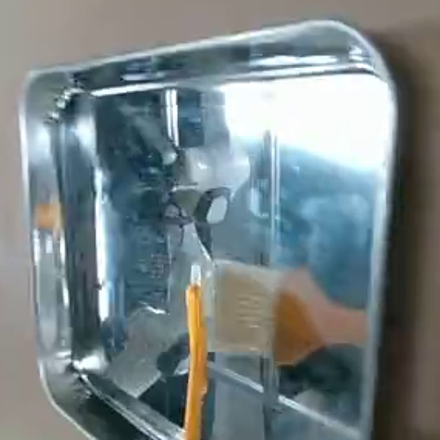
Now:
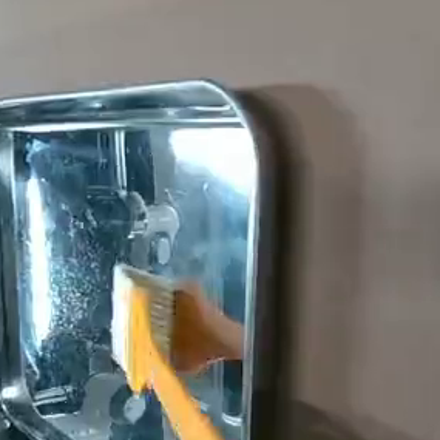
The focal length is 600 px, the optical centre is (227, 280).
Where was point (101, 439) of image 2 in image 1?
hidden
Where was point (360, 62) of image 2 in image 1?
out of view
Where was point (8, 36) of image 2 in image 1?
out of view
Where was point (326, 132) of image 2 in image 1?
out of view
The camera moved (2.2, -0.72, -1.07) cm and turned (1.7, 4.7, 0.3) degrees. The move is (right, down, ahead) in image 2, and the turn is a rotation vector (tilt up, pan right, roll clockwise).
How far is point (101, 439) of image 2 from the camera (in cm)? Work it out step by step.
Same point in image 1: hidden, so can't triangulate
Depth ≈ 30.5 cm
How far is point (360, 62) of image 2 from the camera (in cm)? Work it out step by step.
Same point in image 1: out of view, so can't triangulate
Depth ≈ 16.6 cm
